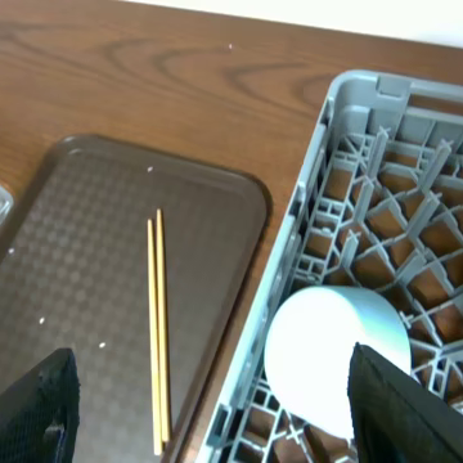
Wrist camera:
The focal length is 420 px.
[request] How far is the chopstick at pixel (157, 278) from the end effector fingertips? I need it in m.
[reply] 0.367
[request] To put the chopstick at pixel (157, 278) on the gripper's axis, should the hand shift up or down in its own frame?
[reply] down
